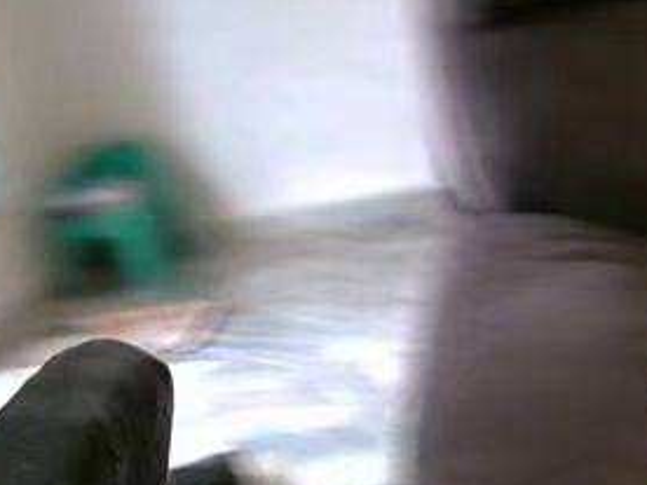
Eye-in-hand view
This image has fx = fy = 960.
the camera and the point at (x=151, y=380) less than 50 mm apart?
[A] Yes
[B] No
[B] No
How far from the camera would you say the point at (x=577, y=397) is?
[A] 1696 mm
[B] 885 mm
[C] 462 mm
[C] 462 mm
Please report the distance between the lens and the point at (x=617, y=45).
[A] 822 mm
[B] 1462 mm
[A] 822 mm
What's farther from the viewpoint: the point at (x=106, y=359) or the point at (x=587, y=167)?
[A] the point at (x=106, y=359)
[B] the point at (x=587, y=167)
[B] the point at (x=587, y=167)
please estimate depth for the point at (x=62, y=427)
[A] 36 mm
[B] 75 mm
[B] 75 mm
From where this photo was taken, how far away is the point at (x=486, y=127)?
[A] 1391 mm
[B] 533 mm
[C] 861 mm
[D] 330 mm
[C] 861 mm
How far off is the point at (x=587, y=167) from the point at (x=577, y=397)?
[A] 393 mm
[B] 268 mm
[C] 577 mm
[A] 393 mm
